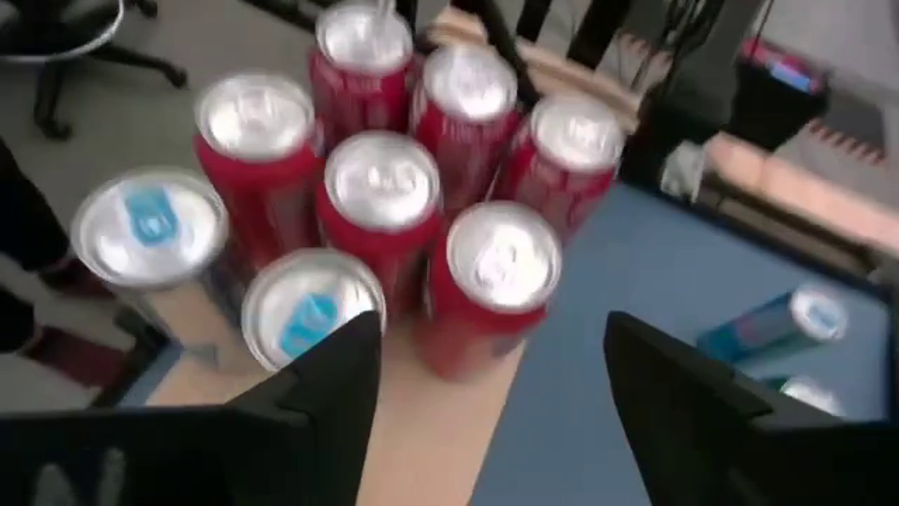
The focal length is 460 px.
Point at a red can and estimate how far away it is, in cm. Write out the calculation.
Pixel: (559, 167)
Edges: (519, 133), (608, 188)
Apparent size = √((608 − 519)² + (188 − 133)²) = 105 px
Physical size ≈ 5.9 cm
Distance from the camera = focal length × physical size / apparent size = 460 × 5.9 / 105 = 25.8 cm
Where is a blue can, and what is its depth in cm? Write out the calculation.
Pixel: (797, 322)
Edges: (765, 304), (778, 355)
Apparent size = √((778 − 765)² + (355 − 304)²) = 53 px
Physical size ≈ 5.0 cm
Distance from the camera = focal length × physical size / apparent size = 460 × 5.0 / 53 = 43.4 cm
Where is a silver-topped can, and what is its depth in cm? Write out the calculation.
Pixel: (316, 288)
Edges: (242, 328), (375, 278)
Apparent size = √((375 − 242)² + (328 − 278)²) = 142 px
Physical size ≈ 5.1 cm
Distance from the camera = focal length × physical size / apparent size = 460 × 5.1 / 142 = 16.5 cm
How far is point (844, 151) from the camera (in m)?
2.159
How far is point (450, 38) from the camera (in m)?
0.660
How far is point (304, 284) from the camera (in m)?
0.174
